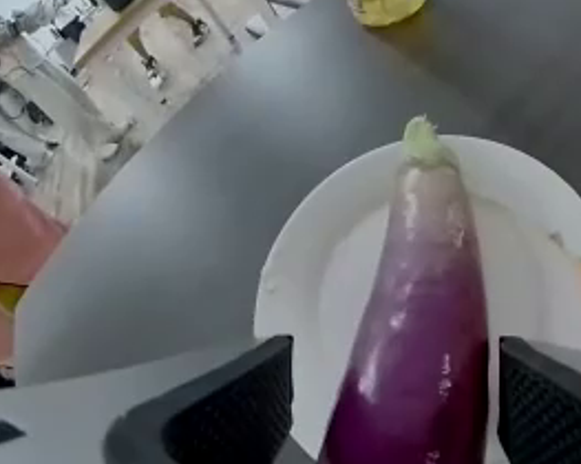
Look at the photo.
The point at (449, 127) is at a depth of 6.6 inches.
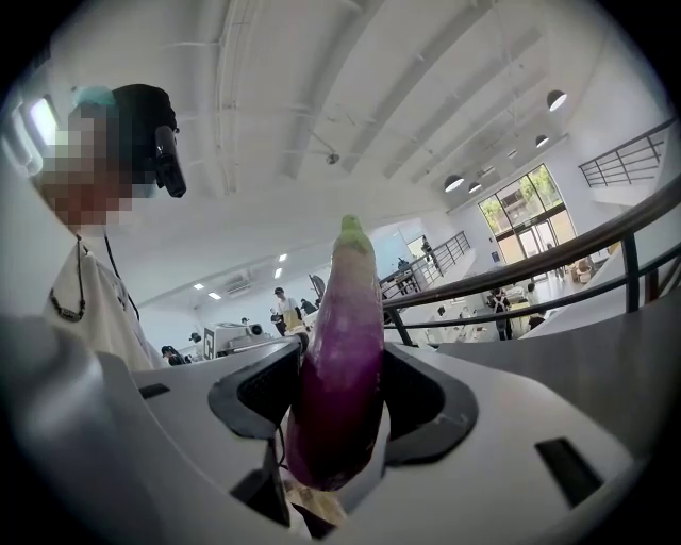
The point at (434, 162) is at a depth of 155.7 inches.
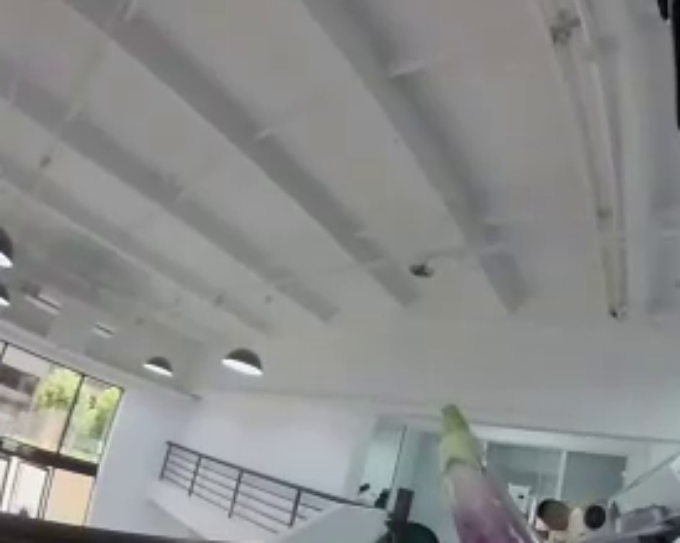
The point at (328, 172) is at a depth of 140.1 inches.
